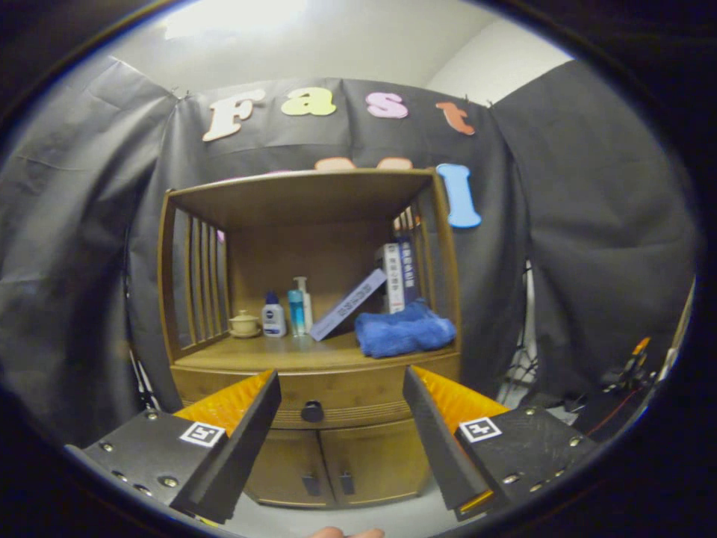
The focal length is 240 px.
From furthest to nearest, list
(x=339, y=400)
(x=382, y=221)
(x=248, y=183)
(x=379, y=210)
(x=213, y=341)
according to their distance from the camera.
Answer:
(x=382, y=221), (x=379, y=210), (x=213, y=341), (x=248, y=183), (x=339, y=400)

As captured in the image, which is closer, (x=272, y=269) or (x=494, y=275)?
(x=272, y=269)

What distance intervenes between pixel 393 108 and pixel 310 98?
1.246 feet

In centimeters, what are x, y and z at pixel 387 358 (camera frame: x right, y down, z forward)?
(5.1, 17.4, 39.2)

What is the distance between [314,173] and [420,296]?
0.386 meters

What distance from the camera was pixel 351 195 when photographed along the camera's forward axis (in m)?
0.543

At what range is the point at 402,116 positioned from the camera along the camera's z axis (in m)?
0.885

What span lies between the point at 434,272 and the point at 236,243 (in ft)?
1.979

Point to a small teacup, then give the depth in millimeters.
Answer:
(244, 323), 600 millimeters

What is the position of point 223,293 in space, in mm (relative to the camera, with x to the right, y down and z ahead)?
(-412, 82, 667)

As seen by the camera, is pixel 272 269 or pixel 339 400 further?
pixel 272 269

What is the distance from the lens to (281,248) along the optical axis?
738 millimetres

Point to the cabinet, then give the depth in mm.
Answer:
[314, 418], 314 mm

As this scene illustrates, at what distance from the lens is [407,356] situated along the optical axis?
0.393 meters

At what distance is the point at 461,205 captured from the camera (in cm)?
86.3

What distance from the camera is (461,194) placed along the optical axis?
869mm

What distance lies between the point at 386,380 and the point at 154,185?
109.0cm

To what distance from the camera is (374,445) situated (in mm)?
364

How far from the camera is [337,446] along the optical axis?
35.2cm

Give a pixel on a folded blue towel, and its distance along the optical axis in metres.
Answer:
(403, 331), 0.400 metres
